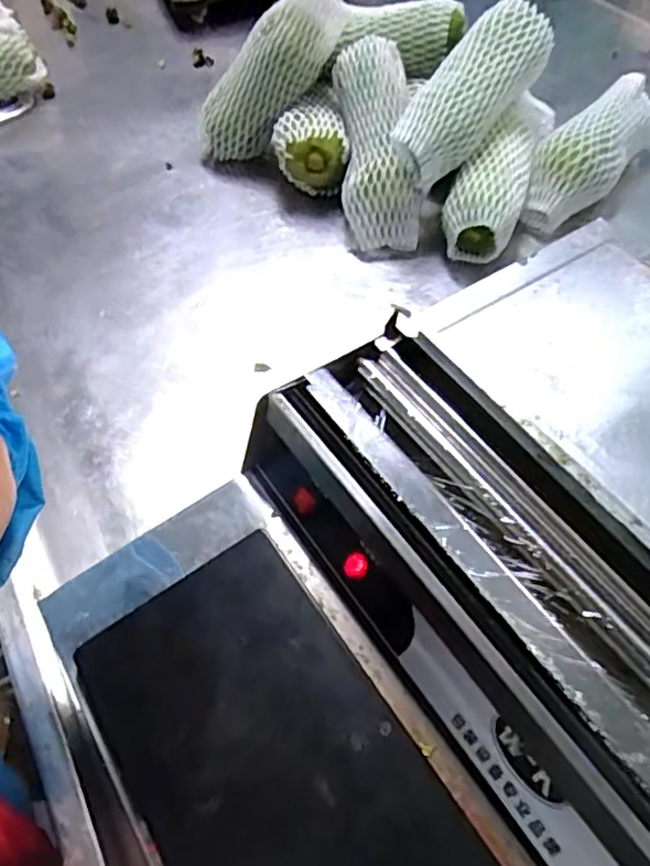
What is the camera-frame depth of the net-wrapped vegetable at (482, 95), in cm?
70.2
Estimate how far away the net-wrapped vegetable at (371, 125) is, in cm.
73.3
